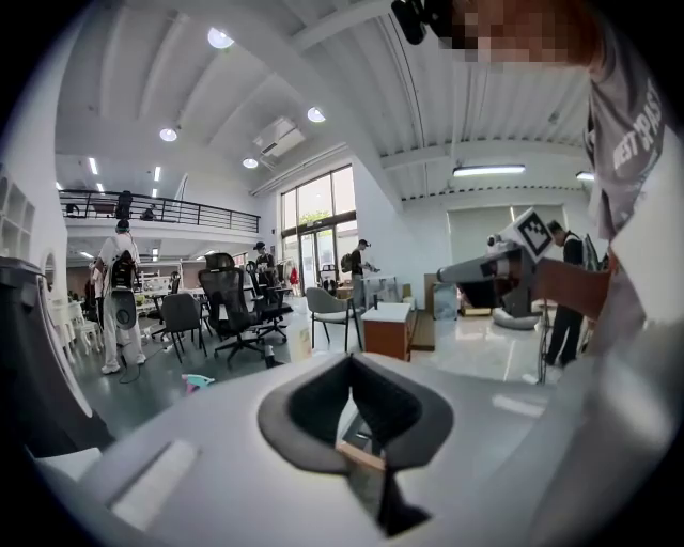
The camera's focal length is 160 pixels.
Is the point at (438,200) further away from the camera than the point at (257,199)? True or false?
false
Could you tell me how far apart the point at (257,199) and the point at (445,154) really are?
Roughly 6.96 m in a straight line.
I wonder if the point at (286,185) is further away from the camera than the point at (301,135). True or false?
true
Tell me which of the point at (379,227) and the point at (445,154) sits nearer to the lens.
The point at (445,154), by the look of it.
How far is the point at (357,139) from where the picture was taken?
Estimated at 1.56 m.
